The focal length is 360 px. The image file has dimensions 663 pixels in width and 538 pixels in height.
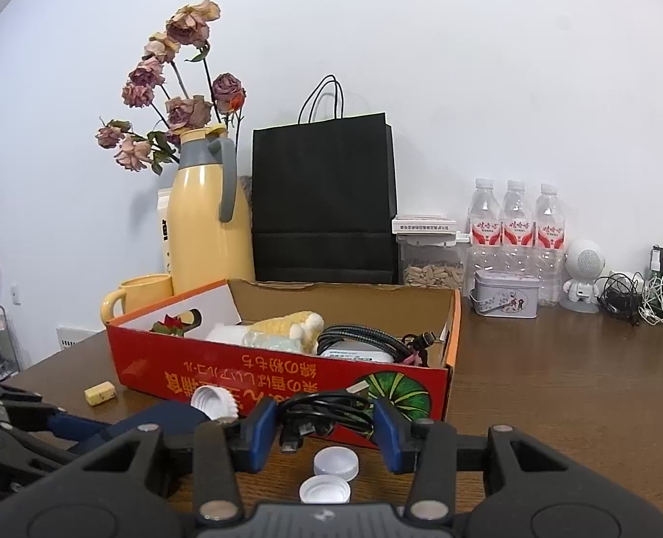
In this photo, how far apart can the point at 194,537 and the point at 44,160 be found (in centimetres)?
144.5

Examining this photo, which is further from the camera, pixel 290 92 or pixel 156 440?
pixel 290 92

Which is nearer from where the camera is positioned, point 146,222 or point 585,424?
point 585,424

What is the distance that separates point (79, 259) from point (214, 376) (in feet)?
3.322

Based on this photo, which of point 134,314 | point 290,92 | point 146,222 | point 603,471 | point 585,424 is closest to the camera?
point 603,471

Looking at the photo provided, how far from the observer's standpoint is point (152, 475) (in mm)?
62

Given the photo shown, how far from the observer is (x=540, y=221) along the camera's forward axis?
1.870ft

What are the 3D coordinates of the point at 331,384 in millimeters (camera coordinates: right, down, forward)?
(0, 76, 229)

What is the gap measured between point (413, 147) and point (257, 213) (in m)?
0.319

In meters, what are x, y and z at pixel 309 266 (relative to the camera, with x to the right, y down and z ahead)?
(-0.038, -0.004, 0.629)

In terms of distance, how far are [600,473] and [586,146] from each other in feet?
2.069

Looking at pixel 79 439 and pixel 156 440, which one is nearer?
pixel 156 440

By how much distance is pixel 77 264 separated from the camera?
969 millimetres

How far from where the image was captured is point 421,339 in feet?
0.962

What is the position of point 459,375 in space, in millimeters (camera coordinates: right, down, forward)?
(132, 106, 340)

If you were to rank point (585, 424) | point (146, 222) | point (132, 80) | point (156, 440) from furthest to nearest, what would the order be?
point (146, 222) → point (132, 80) → point (585, 424) → point (156, 440)

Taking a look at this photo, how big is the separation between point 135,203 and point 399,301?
2.536ft

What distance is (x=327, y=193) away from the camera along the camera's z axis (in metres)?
0.605

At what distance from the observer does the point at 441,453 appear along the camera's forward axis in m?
0.072

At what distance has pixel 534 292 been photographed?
510 millimetres

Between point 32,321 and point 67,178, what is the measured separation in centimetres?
68.2

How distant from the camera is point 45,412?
6.62 inches

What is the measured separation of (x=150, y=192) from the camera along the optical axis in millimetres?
836
